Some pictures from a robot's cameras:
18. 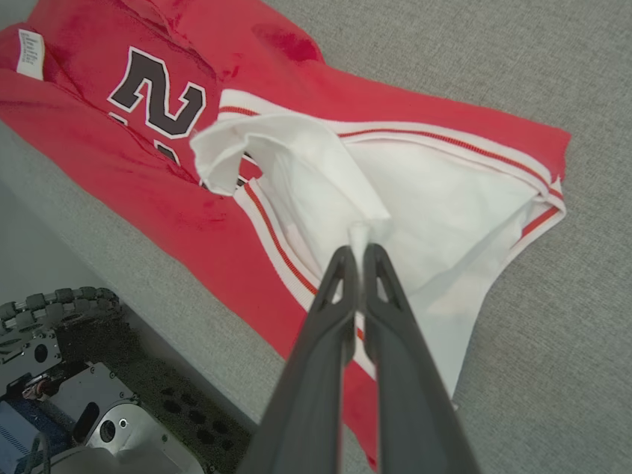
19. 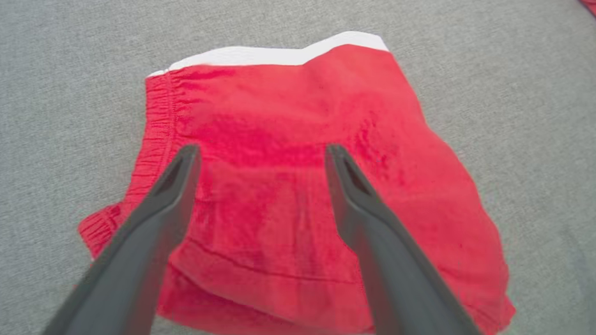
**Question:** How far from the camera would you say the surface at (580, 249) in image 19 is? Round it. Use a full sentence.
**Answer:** Relative to the camera, the surface at (580, 249) in image 19 sits at a depth of 0.26 m.

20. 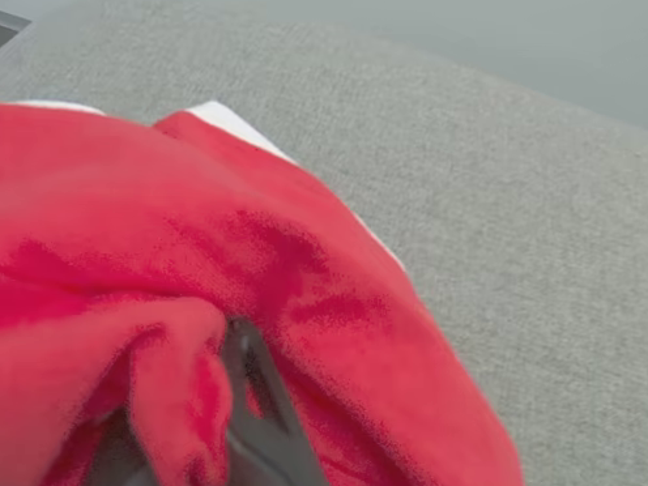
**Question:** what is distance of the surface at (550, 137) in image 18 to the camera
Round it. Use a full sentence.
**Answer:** The distance between the lens and the surface at (550, 137) in image 18 is 0.17 m.

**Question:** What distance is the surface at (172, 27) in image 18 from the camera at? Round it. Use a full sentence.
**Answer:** The estimated depth of the surface at (172, 27) in image 18 from the camera is 0.23 m.

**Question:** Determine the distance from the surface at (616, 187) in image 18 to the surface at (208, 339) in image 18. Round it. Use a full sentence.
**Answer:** The surface at (616, 187) in image 18 and the surface at (208, 339) in image 18 are 0.24 m apart.

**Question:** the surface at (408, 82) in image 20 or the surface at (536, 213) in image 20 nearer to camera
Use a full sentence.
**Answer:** Between the surface at (408, 82) in image 20 and the surface at (536, 213) in image 20, the one more in the foreground is the surface at (536, 213) in image 20.

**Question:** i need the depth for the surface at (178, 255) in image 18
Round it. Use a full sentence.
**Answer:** The depth of the surface at (178, 255) in image 18 is 0.24 m.

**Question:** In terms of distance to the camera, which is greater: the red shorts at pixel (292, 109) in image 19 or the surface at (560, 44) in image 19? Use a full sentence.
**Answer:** Depth comparison of the red shorts at pixel (292, 109) in image 19 and the surface at (560, 44) in image 19: the farther is the surface at (560, 44) in image 19.

